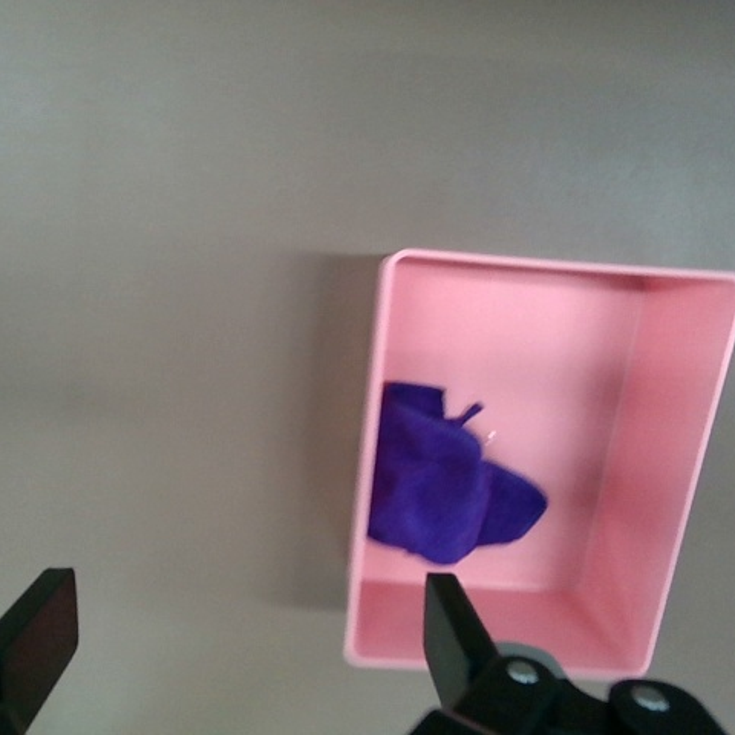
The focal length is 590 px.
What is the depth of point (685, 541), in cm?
55.0
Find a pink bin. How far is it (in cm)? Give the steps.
Position in the image: (593, 363)
Opposite edges: (532, 644), (560, 262)
Apparent size = sqrt((560 - 532)^2 + (644 - 262)^2) = 383 px
Real size: about 32.2 cm
Depth = focal length * real size / apparent size = 590 * 32.2 / 383 = 49.6 cm
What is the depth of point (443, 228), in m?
0.479
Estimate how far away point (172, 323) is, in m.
0.499
